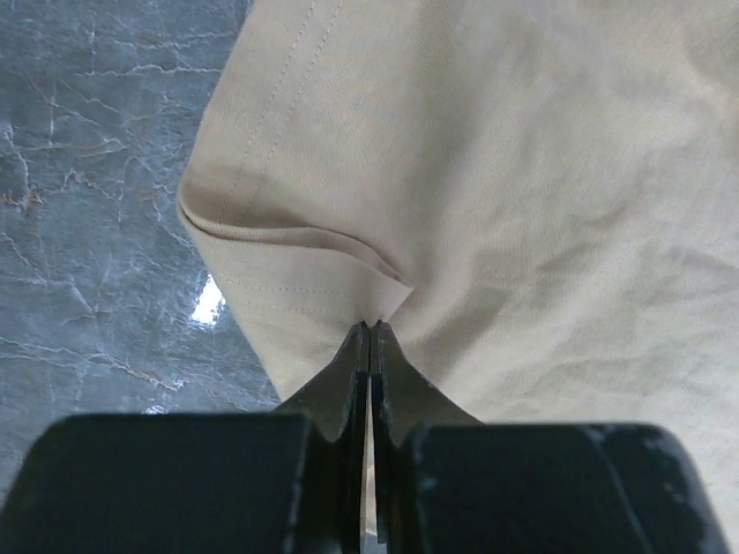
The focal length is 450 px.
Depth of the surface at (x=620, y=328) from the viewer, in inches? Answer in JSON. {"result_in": 6.5}
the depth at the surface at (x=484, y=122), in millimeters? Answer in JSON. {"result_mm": 143}
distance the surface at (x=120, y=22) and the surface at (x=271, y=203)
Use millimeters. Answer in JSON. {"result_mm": 69}
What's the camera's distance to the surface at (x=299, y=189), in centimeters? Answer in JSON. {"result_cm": 14.7}
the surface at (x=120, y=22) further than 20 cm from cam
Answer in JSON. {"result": false}
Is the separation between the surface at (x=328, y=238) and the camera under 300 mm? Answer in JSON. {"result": true}
